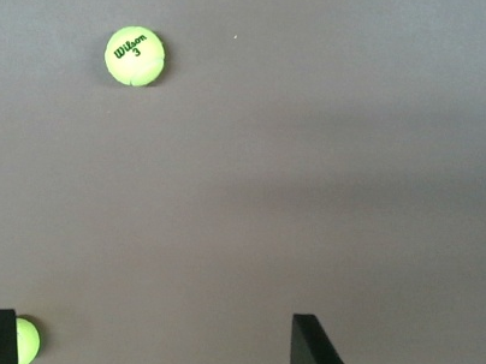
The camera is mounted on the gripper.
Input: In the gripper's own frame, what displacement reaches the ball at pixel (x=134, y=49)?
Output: In the end effector's own frame, reaching the ball at pixel (x=134, y=49) takes a move of 4.6 centimeters left, 15.7 centimeters up and 37.1 centimeters forward.
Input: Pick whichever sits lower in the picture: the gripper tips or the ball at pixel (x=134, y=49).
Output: In the picture, the gripper tips appear lower than the ball at pixel (x=134, y=49).
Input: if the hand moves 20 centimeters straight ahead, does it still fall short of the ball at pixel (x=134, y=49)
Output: Yes.
